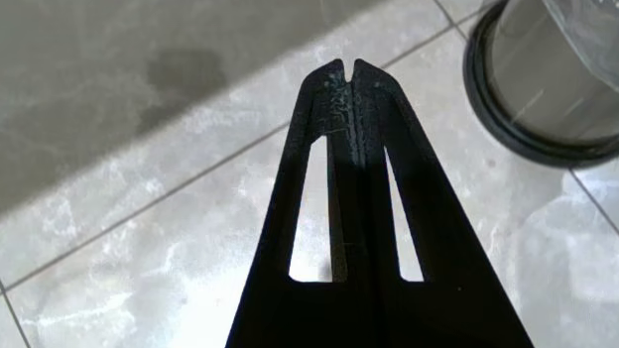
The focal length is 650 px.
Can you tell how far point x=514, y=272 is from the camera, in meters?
0.730 meters
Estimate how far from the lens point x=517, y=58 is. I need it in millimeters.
681 millimeters
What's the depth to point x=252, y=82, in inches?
30.8 inches
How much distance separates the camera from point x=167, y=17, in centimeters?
80.1 centimeters
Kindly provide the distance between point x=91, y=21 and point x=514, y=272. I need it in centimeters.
58.4 centimeters
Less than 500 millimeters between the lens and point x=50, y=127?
Nope
